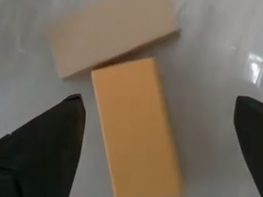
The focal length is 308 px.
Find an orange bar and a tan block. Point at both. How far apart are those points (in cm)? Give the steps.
Orange bar: pixel (136, 133), depth ≈ 13.5 cm
Tan block: pixel (113, 30), depth ≈ 14.4 cm
Gap across the image ≈ 4.7 cm
Depth gap = 14.4 - 13.5 = 0.9 cm
Total distance = √(gap across the image² + depth gap²) = √(4.7² + 0.9²) = 4.8 cm
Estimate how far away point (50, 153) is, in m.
0.07
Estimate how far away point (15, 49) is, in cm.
16.9
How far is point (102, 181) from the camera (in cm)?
15.4
